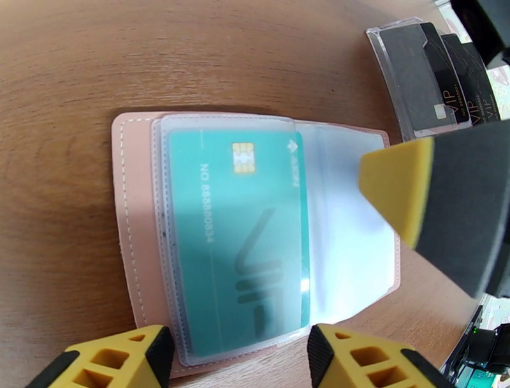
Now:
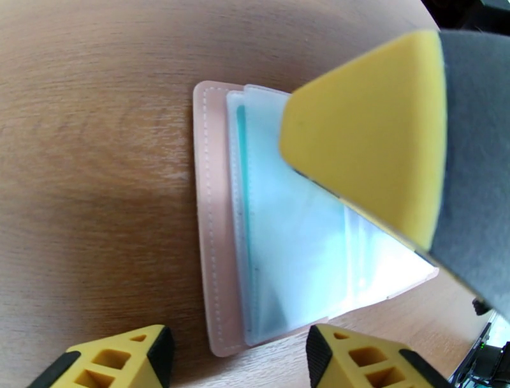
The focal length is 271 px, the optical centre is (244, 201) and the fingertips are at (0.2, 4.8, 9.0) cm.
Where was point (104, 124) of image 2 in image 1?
[23, 160]
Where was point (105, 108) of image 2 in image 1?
[23, 144]
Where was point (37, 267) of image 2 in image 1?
out of view
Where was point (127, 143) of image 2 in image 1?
[43, 177]
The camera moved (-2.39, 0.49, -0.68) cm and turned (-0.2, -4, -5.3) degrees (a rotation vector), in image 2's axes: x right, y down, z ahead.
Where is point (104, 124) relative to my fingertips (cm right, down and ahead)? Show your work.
Match in image 1: (23, 160)
Lens distortion: too large to triangulate
Depth ≈ 8.1 cm
Right of the camera ≈ -4.8 cm
Down from the camera ≈ -2.6 cm
Offset = (right, down, depth) - fingertips = (-4.8, -2.6, 8.1) - (0.2, 4.8, 9.0) = (-5.0, -7.4, -0.9) cm
Would the fingertips close on that exact spot? no
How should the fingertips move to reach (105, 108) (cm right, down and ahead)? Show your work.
Match in image 1: (23, 144)
Lens distortion: too large to triangulate
Depth ≈ 8.1 cm
Right of the camera ≈ -4.9 cm
Down from the camera ≈ -3.3 cm
Offset = (right, down, depth) - fingertips = (-4.9, -3.3, 8.1) - (0.2, 4.8, 9.0) = (-5.1, -8.1, -0.9) cm
Would the fingertips close on that exact spot? no
